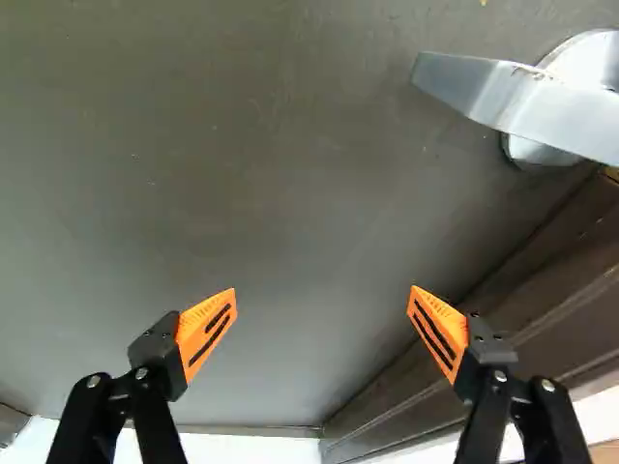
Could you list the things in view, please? Door, lever handle, door frame, gripper fingers
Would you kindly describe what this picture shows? A gripper with two orange fingertips is in front of a dark grey door with a silver lever handle at the upper right and a dark brown frame beside it.
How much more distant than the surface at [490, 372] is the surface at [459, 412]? Approximately 161 mm.
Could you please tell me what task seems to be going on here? Possibly opening or closing a door
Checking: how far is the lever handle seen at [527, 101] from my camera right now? Somewhere near 68 mm.
